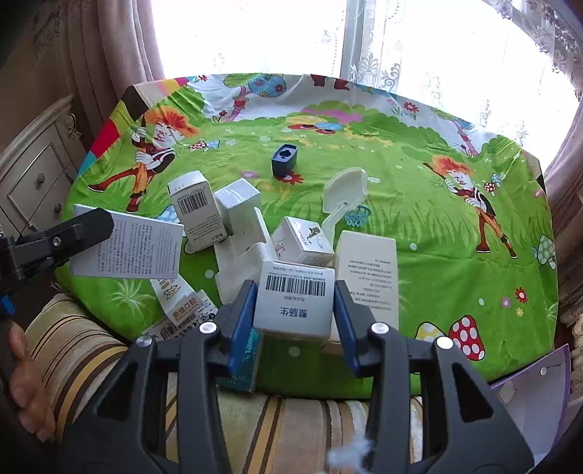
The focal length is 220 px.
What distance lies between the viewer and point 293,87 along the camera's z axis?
1.649 feet

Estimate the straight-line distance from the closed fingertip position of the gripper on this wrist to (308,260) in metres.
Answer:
0.06

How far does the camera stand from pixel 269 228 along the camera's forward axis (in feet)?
0.84

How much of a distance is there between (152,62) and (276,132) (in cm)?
47.5

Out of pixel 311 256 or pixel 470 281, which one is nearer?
pixel 311 256

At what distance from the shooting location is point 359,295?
0.15 m

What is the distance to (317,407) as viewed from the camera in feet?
0.43

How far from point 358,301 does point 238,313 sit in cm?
9.5

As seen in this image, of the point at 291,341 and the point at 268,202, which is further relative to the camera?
the point at 268,202

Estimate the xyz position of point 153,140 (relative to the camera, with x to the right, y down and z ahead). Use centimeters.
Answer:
(-27.5, -16.8, 35.1)

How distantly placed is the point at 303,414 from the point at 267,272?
0.375 ft

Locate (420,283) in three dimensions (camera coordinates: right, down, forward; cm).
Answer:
(13.8, 6.3, 21.4)

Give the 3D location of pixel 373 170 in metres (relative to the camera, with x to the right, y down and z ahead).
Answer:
(0.127, -0.090, 0.340)

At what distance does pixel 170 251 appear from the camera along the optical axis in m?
0.14

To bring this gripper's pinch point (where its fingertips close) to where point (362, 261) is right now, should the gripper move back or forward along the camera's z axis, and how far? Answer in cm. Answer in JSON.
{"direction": "forward", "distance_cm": 4.3}

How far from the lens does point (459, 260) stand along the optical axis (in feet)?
0.76

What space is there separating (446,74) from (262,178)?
0.63 meters

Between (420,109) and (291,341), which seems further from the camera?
(420,109)

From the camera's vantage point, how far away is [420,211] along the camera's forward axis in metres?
0.29

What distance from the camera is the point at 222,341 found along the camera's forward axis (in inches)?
2.80

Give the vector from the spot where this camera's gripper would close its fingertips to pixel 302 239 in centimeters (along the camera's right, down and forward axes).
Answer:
(0.5, -2.6, 5.3)

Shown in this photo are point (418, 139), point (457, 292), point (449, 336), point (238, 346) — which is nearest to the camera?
point (238, 346)

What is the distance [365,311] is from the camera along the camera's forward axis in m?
0.09

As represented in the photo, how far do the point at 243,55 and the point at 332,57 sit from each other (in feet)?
0.88

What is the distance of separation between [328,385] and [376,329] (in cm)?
12.4

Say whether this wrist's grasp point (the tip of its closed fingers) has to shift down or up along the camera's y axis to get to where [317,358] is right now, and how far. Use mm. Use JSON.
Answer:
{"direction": "down", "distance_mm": 77}

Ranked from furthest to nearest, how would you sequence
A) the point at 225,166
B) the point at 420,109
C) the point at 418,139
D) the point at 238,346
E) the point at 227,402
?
the point at 420,109 > the point at 418,139 > the point at 225,166 > the point at 227,402 > the point at 238,346
